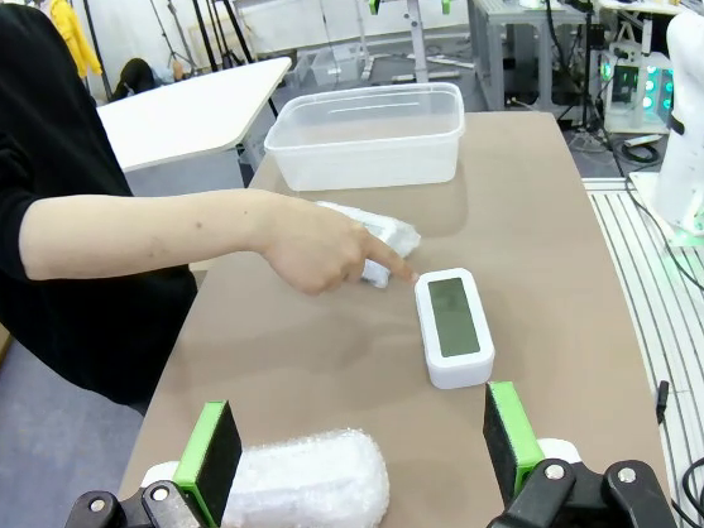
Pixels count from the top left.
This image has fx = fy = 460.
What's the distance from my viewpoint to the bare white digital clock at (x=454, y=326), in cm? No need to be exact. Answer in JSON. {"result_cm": 48}
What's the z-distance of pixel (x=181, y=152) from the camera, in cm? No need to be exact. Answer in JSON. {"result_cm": 103}
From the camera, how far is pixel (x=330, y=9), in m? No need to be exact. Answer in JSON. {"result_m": 3.73}
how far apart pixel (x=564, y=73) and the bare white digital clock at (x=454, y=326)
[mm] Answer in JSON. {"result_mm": 2541}
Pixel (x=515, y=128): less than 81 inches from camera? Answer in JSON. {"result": true}
